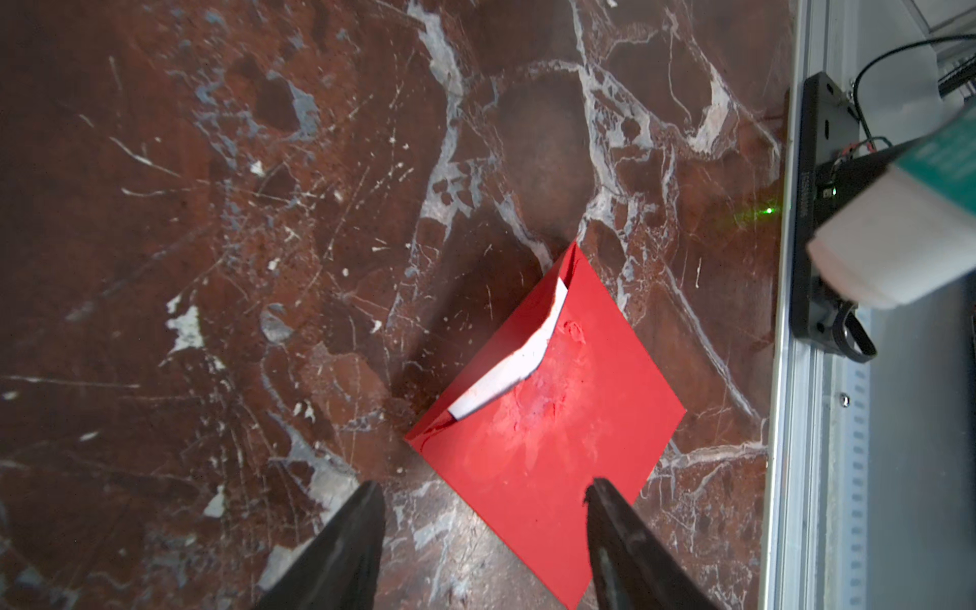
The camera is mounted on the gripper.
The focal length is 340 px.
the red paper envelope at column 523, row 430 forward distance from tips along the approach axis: 41 mm.
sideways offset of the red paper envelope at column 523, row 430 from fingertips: 16 mm right.
